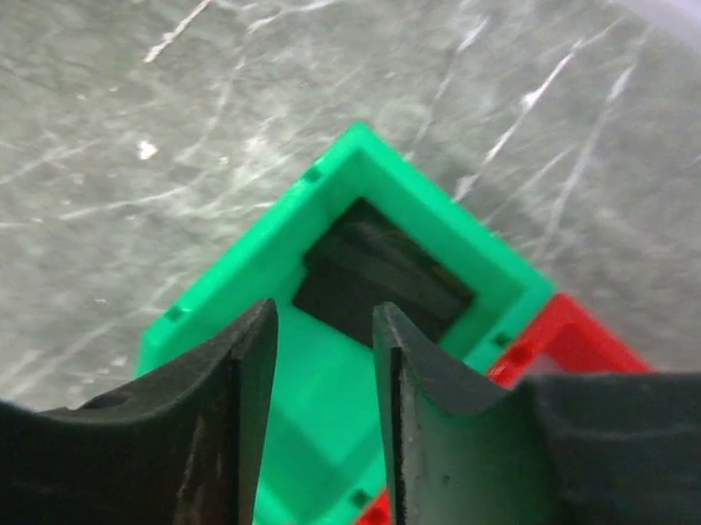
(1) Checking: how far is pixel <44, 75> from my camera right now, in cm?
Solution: 33.3cm
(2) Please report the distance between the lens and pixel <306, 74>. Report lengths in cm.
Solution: 32.5cm
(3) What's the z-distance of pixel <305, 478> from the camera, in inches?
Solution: 10.8in
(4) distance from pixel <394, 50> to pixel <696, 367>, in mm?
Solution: 266mm
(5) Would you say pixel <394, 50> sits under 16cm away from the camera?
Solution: no
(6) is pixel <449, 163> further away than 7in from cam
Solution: yes
